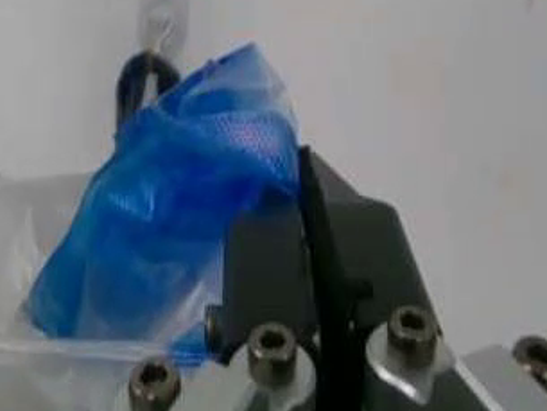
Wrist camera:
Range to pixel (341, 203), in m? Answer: 0.110 m
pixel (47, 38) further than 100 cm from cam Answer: nope
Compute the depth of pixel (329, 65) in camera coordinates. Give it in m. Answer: 0.435 m
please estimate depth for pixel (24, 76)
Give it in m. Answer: 0.471 m
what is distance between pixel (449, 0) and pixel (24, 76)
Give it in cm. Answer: 33.9 cm
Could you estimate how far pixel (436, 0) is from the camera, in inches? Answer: 16.5 in
